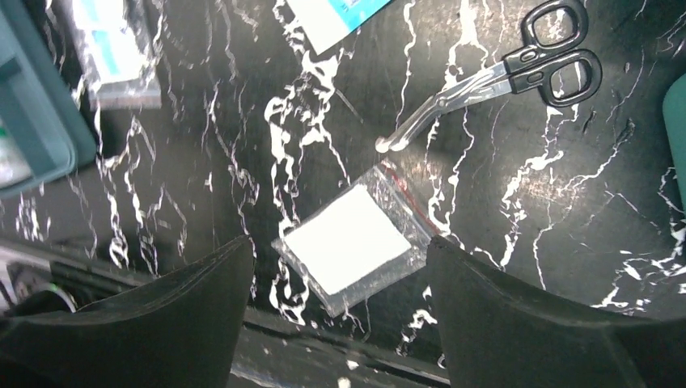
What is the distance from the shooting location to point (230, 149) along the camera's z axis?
0.30 m

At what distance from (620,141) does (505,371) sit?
0.686 feet

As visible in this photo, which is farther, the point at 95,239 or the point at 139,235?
the point at 95,239

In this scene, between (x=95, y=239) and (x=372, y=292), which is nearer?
(x=372, y=292)

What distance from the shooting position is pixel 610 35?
201 mm

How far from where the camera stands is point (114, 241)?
0.39 metres

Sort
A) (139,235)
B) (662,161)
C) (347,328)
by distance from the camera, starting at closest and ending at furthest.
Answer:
(662,161), (347,328), (139,235)

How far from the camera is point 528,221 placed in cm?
25.0

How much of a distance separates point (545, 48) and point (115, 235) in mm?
438

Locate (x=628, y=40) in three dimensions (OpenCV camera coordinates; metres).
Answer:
(0.164, -0.090, 0.199)

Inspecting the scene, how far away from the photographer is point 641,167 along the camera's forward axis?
0.716 ft

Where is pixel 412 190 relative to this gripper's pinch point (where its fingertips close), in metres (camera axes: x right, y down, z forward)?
(0.055, -0.025, 0.118)

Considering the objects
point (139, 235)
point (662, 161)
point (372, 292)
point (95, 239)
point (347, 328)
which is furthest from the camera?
point (95, 239)

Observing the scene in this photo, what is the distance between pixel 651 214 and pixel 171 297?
0.919 ft

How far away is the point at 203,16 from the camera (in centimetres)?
27.1

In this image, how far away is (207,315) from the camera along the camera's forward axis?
3.87 inches

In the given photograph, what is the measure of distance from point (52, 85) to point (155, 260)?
0.19 meters

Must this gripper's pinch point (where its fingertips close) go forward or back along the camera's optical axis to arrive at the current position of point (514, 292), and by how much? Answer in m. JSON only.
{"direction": "back", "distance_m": 0.063}

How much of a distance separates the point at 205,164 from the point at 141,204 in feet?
0.33

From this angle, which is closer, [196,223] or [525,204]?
[525,204]

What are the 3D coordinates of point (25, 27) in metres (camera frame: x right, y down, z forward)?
(-0.286, -0.152, 0.312)

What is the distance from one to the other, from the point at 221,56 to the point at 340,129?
0.370ft

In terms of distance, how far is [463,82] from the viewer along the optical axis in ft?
0.75

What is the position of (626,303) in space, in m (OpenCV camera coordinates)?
(0.203, 0.076, 0.249)

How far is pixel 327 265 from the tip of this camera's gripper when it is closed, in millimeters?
166

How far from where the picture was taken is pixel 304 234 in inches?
12.08

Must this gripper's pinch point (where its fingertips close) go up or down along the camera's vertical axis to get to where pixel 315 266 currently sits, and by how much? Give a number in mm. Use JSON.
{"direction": "down", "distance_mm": 43}
